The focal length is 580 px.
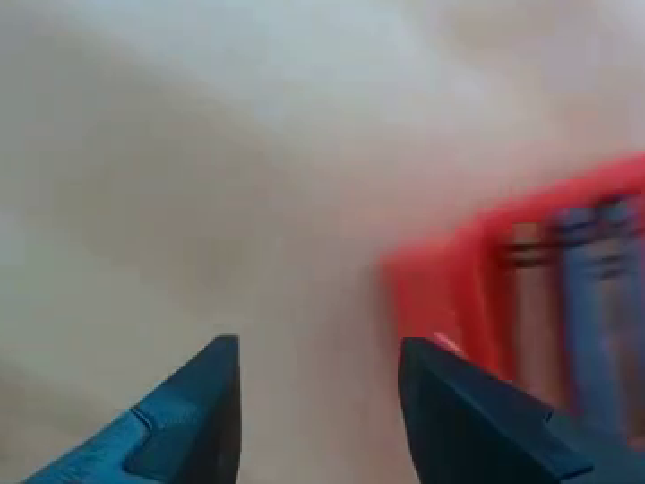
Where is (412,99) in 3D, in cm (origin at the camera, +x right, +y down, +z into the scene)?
(2.3, -3.7, 15.5)

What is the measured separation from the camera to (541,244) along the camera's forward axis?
0.530 feet

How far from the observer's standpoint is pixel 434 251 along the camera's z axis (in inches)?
6.32

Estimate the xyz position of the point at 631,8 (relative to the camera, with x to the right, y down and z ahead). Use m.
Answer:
(0.087, -0.066, 0.175)

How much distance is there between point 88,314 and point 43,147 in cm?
3.9

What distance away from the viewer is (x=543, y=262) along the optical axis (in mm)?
162

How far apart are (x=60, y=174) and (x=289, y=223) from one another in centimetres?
5.5

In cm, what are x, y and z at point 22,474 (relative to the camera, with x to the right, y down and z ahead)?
(-7.0, 5.4, 12.9)

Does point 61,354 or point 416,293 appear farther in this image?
point 416,293

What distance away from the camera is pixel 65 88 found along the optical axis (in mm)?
128

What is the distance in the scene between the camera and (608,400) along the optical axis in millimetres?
162

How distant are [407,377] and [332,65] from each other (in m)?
0.082

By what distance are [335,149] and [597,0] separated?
0.088 metres

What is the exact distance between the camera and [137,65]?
13.2 centimetres

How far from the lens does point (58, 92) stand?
127 millimetres

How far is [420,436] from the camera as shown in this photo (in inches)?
3.80

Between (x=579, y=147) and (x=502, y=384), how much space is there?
10.9 cm

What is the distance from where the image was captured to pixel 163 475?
0.057 meters

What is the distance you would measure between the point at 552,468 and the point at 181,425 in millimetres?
42

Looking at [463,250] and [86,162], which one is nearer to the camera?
[86,162]

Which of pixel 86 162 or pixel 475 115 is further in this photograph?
pixel 475 115
